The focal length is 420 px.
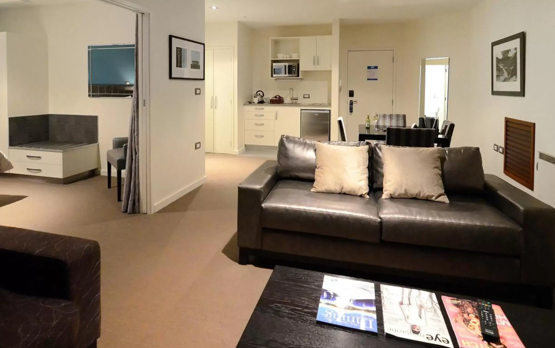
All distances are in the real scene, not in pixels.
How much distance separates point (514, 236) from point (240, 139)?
6284 millimetres

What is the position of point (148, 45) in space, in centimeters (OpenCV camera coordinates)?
(-125, -125, 409)

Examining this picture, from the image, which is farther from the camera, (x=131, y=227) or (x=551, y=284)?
(x=131, y=227)

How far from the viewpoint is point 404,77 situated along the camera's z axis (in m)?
8.04

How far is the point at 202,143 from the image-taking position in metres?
5.62

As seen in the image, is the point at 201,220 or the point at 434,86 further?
the point at 434,86

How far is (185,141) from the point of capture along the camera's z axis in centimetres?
507

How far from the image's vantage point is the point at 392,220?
2624mm

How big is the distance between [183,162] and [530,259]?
373cm

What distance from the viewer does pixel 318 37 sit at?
25.8 ft

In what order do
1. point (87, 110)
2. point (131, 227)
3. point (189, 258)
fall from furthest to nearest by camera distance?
point (87, 110)
point (131, 227)
point (189, 258)

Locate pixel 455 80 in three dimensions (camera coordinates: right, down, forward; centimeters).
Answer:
(275, -144, 661)

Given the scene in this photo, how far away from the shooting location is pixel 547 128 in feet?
12.6

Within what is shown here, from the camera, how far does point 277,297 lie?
174cm

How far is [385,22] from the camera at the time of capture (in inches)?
308

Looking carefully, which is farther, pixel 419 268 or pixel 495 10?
pixel 495 10

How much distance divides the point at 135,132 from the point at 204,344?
274 cm

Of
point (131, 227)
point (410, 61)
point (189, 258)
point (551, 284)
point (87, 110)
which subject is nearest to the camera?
point (551, 284)

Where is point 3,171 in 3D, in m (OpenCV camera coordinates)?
(-3.17, -0.02, 4.80)

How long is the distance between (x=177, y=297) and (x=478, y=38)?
536 cm

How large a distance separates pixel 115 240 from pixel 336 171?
1.92 metres

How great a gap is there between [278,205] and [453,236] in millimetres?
1100

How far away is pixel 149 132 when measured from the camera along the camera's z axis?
421 centimetres
